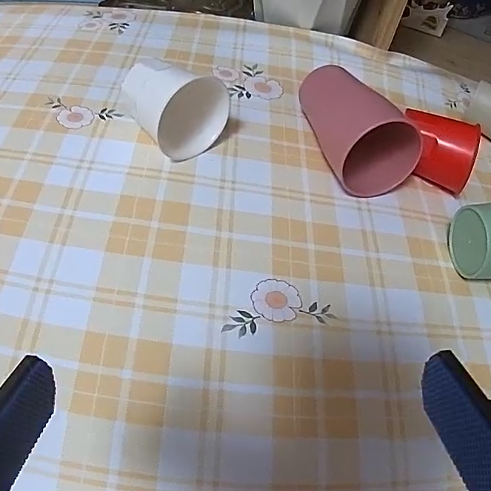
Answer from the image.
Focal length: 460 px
(1) In the real world, how wide is the white cup @ (183, 109)?
Solution: 7.9 cm.
(2) i need the depth for the pink cup @ (380, 152)
Solution: 35.5 cm.
